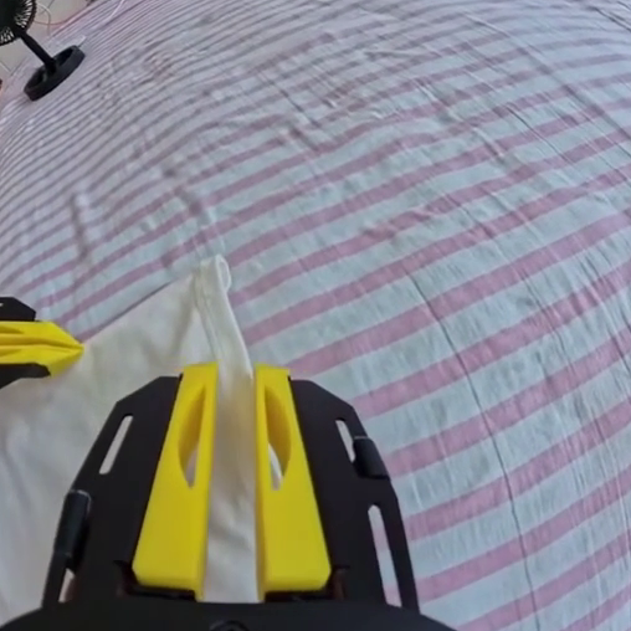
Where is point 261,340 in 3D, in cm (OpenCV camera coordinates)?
(-4.3, 2.0, 28.0)

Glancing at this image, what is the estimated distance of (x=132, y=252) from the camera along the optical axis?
36.2 cm

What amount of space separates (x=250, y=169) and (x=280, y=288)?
163 mm

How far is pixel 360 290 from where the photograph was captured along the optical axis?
28.4 centimetres

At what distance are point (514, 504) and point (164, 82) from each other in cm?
72.6

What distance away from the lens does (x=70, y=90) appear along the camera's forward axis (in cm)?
64.1

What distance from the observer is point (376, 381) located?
249 mm

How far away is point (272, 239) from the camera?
1.070 ft

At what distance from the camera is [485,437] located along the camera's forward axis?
0.723 feet

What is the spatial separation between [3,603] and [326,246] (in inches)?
20.32

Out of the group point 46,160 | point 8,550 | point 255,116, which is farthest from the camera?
point 46,160

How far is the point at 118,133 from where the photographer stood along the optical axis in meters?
0.475

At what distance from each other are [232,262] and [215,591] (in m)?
0.281

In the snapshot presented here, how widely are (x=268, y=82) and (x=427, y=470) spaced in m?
0.499

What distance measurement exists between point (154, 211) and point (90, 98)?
0.497 metres

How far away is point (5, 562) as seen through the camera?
208mm

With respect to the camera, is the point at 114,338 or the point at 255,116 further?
the point at 255,116

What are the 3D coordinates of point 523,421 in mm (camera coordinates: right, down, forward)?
(150, 67, 221)

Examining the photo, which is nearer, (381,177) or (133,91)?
(381,177)

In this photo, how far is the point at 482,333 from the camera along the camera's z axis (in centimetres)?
25.1

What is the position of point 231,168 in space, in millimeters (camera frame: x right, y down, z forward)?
(-89, -172, 379)

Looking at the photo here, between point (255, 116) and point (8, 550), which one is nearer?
point (8, 550)

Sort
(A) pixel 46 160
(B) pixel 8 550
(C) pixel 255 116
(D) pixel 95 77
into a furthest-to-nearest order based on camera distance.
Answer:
(D) pixel 95 77, (A) pixel 46 160, (C) pixel 255 116, (B) pixel 8 550
